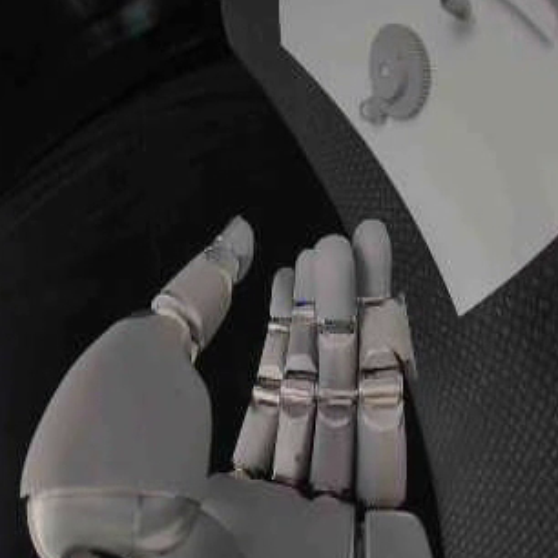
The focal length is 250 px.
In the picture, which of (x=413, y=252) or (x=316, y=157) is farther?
(x=316, y=157)

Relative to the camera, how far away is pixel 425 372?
245mm

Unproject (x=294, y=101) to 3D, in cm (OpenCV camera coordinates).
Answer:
(3.7, -24.9, 40.2)

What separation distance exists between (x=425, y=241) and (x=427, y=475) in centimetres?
23.0

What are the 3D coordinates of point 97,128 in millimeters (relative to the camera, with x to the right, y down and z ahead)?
(-938, -722, 1036)

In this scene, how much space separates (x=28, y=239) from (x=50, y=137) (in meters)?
0.62

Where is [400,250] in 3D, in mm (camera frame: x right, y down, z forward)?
(130, -27, 253)

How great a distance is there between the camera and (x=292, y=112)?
42.8 cm

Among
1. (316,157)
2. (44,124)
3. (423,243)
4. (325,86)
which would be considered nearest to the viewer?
(423,243)

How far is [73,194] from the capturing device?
83.3 centimetres

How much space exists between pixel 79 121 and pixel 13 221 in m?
0.60

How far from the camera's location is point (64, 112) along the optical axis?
940mm

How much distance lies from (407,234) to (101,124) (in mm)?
1502

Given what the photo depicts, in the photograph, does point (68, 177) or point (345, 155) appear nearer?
point (345, 155)

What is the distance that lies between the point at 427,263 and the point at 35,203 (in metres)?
1.50

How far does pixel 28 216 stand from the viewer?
0.79 meters

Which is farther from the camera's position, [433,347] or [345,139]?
[345,139]

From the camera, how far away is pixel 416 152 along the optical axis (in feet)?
0.62

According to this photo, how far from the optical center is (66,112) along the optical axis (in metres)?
0.95

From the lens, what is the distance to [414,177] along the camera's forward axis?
20.0cm

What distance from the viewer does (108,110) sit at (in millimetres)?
1094

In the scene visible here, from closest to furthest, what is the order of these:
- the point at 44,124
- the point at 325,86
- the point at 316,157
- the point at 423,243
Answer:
the point at 423,243
the point at 325,86
the point at 316,157
the point at 44,124

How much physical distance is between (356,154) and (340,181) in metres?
0.06
